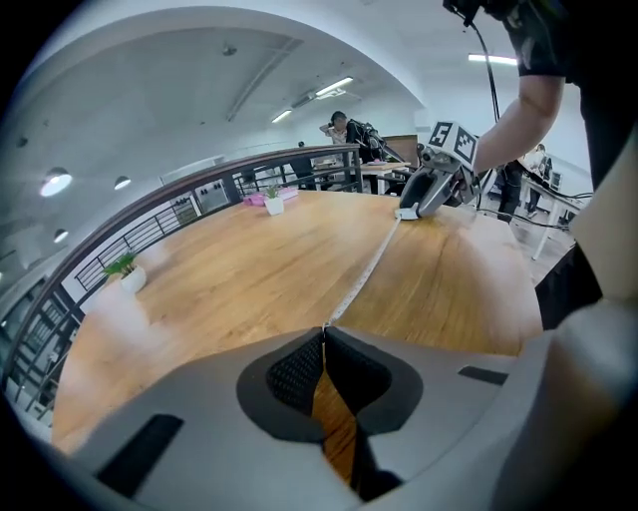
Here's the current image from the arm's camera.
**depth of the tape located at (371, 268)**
I'd estimate 7.0 in.

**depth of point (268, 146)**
I'd estimate 186.9 in.

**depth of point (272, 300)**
I'd estimate 6.3 in.

